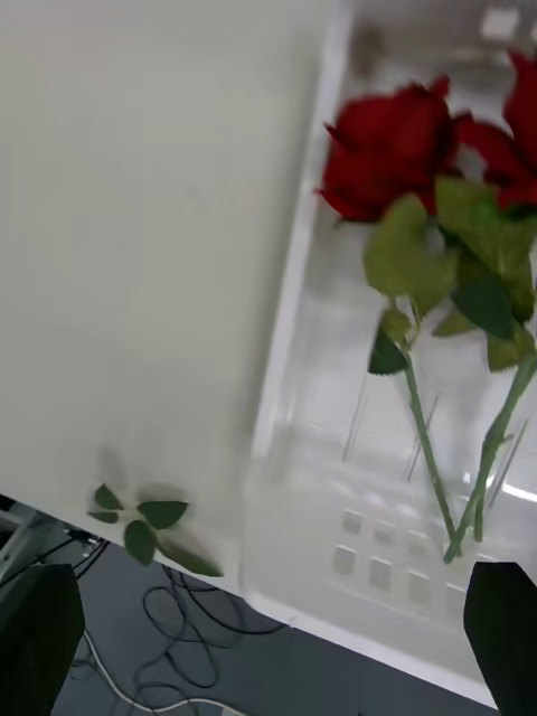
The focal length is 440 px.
### Is the spot at column 247, row 303 nearer the camera than the spot at column 480, row 160, or is it the reverse?
the spot at column 480, row 160

### What's the straight distance from the spot at column 92, row 530 over to the spot at column 337, row 484 in cm?
28.1 centimeters

### Am I right that the spot at column 337, row 484 is closer to the camera than the spot at column 234, row 662, or not? (yes/no)
yes

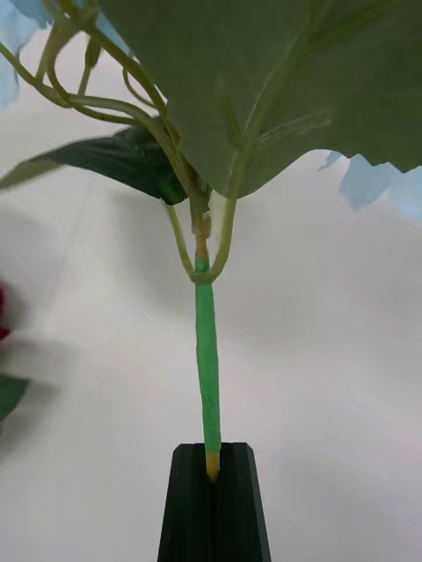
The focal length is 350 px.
### What's the straight distance from the spot at column 236, row 349 over to the spot at column 102, row 289 in cm?
9.0 centimeters

### Am I right that the spot at column 404, row 281 is closer to the camera than the spot at column 22, row 428, or not? (yes/no)
yes

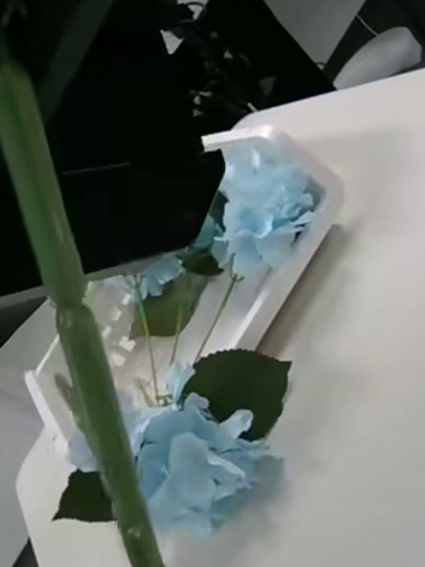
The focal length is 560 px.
### What's the straight distance from the spot at column 136, row 428 over to the spot at column 213, row 272 in cm?
31.3 centimeters

### Am I right that the spot at column 393, row 135 is closer to the camera than the spot at column 4, row 386, or not? (yes/no)
yes

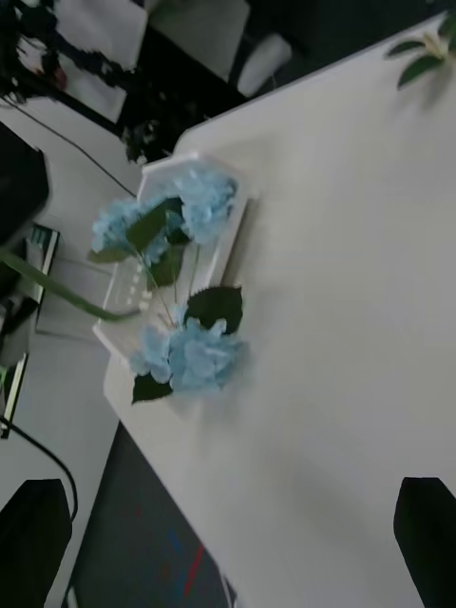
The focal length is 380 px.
### What's the straight distance from the spot at column 378, row 154 over to the spot at column 193, row 313 in cm?
31.5 centimeters

### Am I right that the spot at column 260, row 574 is closer to the camera than the spot at column 193, row 313, or not? (yes/no)
yes

